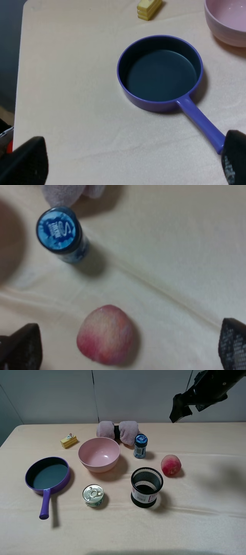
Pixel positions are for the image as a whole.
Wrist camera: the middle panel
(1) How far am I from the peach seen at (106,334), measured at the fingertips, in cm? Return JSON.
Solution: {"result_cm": 14.9}
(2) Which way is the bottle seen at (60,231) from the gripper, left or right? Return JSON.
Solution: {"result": "left"}
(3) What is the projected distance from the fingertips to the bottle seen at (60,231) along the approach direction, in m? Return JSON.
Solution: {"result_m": 0.154}
